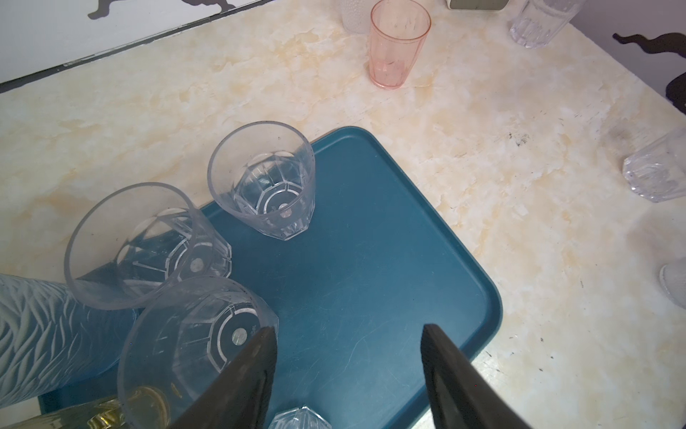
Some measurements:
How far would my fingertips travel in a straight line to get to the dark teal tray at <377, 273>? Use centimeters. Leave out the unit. 16.4
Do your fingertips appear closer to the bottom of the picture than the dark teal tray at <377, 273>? yes
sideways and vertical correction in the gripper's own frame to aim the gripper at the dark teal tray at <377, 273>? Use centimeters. right by 3.5, down by 8.7
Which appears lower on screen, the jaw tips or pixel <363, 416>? pixel <363, 416>
